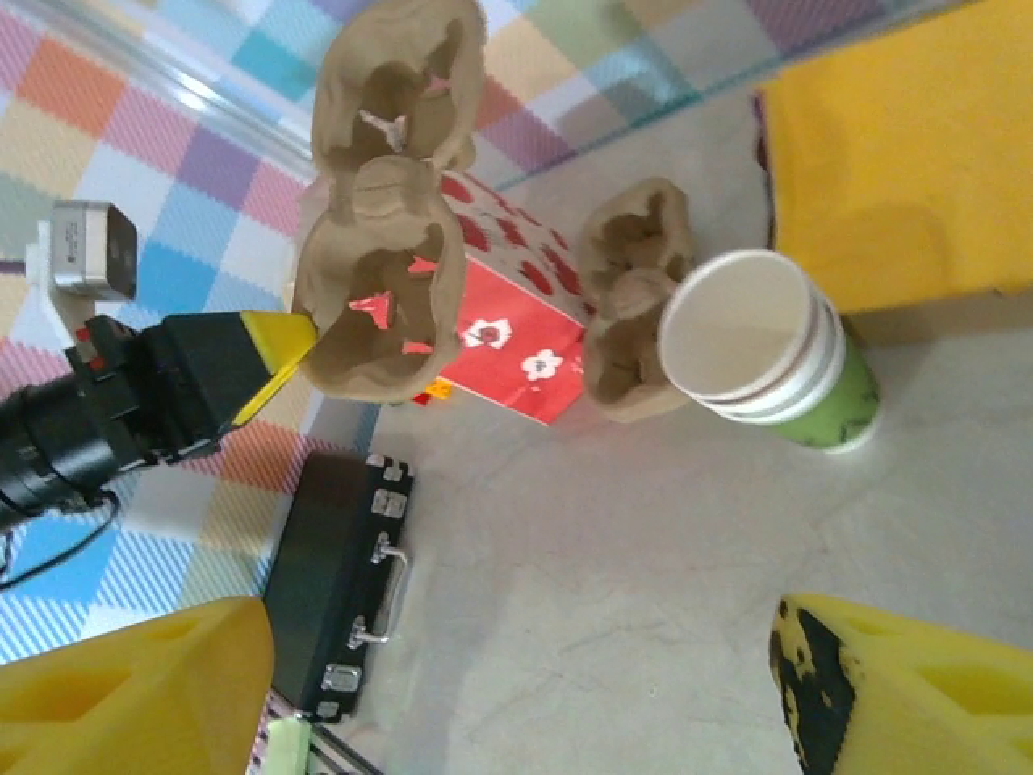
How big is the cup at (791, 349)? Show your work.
Physical size: about 13.2 cm
Endpoints: (668, 306), (873, 378)
Size in the image = sqrt((873 - 668)^2 + (378 - 306)^2) = 217 px
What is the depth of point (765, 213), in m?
0.525
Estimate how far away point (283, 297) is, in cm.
89.8
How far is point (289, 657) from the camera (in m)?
0.719
